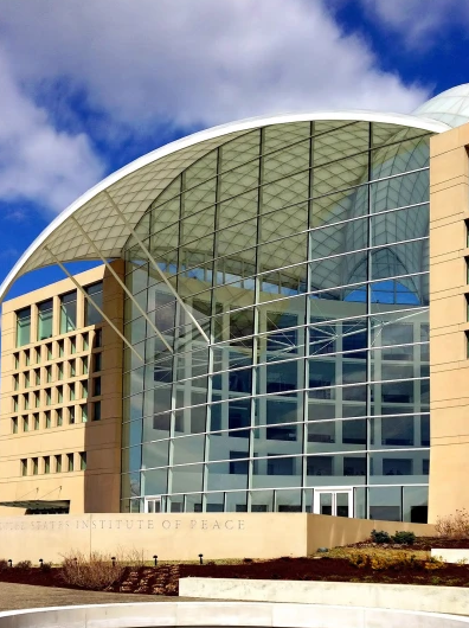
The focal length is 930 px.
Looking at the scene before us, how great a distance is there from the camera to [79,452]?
2371 inches

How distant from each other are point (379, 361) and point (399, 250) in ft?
16.2

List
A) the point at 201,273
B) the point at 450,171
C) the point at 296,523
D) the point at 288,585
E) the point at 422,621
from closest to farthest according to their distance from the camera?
the point at 422,621, the point at 288,585, the point at 296,523, the point at 450,171, the point at 201,273

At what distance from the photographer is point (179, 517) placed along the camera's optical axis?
32.9 meters

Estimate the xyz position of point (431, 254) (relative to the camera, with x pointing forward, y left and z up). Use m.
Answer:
(38.94, -8.21, 2.49)

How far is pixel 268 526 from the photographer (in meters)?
31.2

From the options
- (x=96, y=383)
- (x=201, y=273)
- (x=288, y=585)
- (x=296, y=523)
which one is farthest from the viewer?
(x=96, y=383)

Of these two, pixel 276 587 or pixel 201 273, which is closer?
pixel 276 587

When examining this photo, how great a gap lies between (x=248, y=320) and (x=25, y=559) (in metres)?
16.6

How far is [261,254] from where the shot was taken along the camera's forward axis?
155ft

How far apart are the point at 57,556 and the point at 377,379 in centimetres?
1511

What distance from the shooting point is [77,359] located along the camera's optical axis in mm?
61842

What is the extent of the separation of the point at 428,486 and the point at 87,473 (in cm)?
2803

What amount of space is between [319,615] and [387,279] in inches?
1048

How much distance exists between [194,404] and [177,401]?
6.49ft

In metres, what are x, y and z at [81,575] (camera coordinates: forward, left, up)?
(27.47, 4.57, -7.78)

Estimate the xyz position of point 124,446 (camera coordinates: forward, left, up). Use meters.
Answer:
(56.10, 6.63, -7.99)

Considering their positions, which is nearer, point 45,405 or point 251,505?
point 251,505

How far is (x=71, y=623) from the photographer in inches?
571

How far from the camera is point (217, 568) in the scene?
1119 inches

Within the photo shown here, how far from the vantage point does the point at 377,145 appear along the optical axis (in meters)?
43.5

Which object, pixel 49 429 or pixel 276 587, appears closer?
pixel 276 587

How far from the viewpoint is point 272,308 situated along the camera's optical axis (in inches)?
1799
